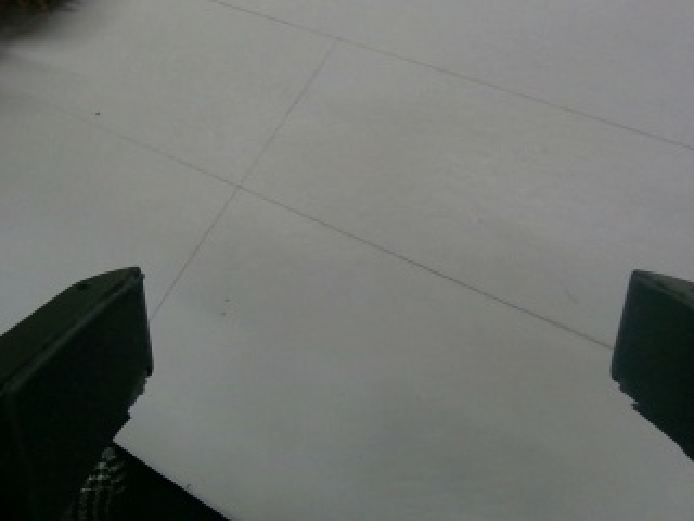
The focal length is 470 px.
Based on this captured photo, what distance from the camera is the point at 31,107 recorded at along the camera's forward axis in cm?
23.2

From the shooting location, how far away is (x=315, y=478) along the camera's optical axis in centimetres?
15.7

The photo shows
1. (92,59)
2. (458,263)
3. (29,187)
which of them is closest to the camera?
(458,263)

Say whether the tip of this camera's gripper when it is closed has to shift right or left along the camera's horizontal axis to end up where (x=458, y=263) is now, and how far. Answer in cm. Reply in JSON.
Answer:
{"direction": "right", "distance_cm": 3.7}

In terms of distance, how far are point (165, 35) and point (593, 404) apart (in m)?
0.257

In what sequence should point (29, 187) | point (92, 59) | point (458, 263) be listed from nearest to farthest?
point (458, 263), point (29, 187), point (92, 59)

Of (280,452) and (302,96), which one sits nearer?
(280,452)

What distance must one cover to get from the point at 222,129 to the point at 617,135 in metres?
0.172

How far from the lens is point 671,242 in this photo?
179 mm

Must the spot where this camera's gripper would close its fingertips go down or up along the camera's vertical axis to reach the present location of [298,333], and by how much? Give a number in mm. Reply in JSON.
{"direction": "down", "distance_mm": 21}

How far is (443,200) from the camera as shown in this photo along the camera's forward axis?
194mm

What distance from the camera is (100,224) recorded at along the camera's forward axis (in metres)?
0.202

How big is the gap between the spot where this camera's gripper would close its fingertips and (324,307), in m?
0.070

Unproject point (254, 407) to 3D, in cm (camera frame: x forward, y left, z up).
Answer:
(16.8, 3.3, -5.2)

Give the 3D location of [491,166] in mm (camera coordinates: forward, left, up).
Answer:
(198, -60, 39)

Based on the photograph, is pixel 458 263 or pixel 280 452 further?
pixel 458 263

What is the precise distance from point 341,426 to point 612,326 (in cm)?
10.2

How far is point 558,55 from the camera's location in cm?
21.7

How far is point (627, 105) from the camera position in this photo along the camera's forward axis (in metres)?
0.204

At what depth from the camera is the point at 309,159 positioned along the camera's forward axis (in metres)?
0.206

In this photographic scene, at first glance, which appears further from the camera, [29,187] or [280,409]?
[29,187]

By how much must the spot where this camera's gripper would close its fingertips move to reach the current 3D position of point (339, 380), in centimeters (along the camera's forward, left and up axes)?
(5.6, 0.9, -3.7)

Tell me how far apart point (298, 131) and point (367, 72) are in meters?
0.045

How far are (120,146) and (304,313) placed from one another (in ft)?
0.401

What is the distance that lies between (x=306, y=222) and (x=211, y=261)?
0.042 metres

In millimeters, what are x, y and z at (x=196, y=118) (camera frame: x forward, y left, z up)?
(220, 71, 67)

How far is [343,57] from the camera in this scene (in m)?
0.227
